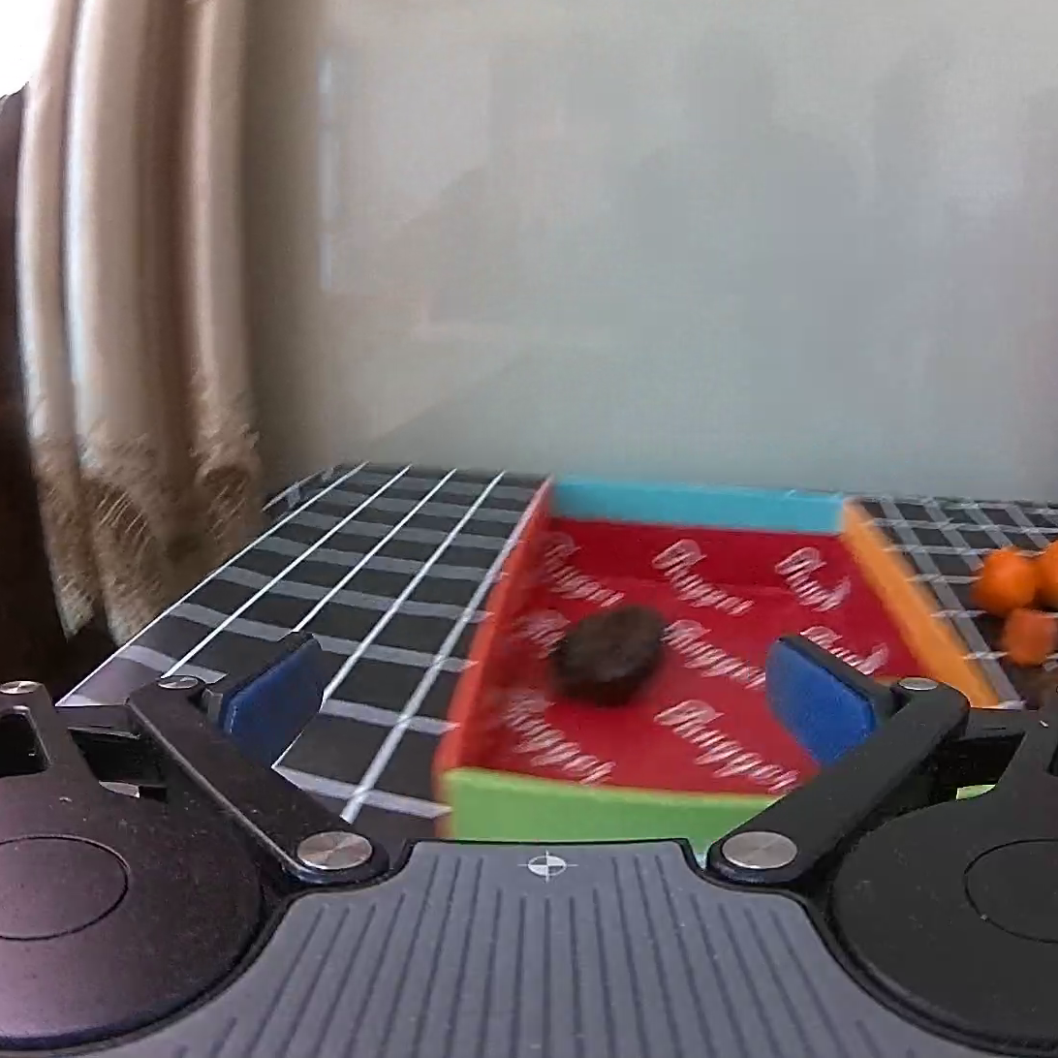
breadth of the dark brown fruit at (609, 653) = 4.8 centimetres.
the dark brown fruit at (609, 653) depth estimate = 29.5 centimetres.
